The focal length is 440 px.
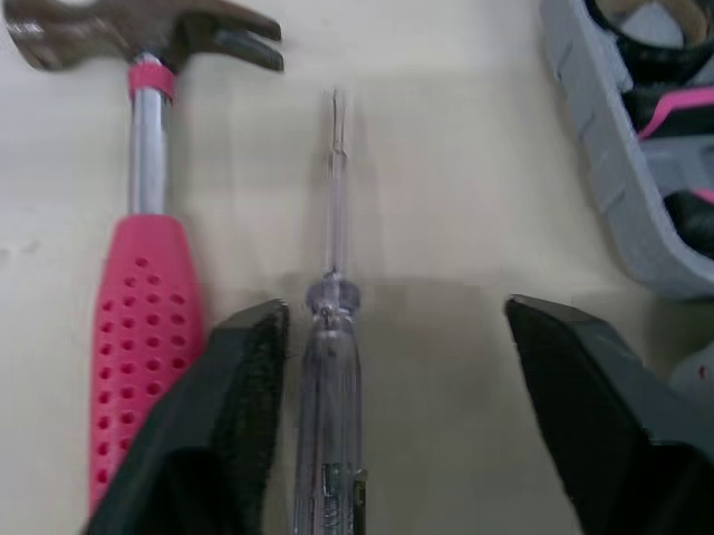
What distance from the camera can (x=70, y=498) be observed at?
8.8cm

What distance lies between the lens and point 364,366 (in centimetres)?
9.8

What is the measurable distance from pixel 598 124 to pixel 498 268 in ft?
0.144

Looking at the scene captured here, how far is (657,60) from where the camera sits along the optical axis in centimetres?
11.7

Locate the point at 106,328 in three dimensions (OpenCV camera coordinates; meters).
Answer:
(-0.054, 0.013, 0.091)

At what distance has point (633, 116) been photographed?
0.351ft

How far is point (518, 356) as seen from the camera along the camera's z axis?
10.0cm

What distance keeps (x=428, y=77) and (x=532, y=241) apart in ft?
0.188

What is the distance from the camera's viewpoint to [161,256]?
3.75 inches

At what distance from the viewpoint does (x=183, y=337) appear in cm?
9.1

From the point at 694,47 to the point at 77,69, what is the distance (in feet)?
0.558

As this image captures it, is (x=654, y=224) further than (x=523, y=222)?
No

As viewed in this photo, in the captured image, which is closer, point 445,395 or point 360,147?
point 445,395

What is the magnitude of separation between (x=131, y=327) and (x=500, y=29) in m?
0.134

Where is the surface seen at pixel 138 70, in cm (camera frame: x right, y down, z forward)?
(-5.8, -5.0, 11.2)

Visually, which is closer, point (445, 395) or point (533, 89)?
point (445, 395)

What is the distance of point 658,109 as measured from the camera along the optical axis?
0.343 ft

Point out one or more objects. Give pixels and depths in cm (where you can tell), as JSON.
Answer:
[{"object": "hammer", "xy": [138, 323], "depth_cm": 8.9}, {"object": "clear-handled screwdriver", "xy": [334, 334]}]
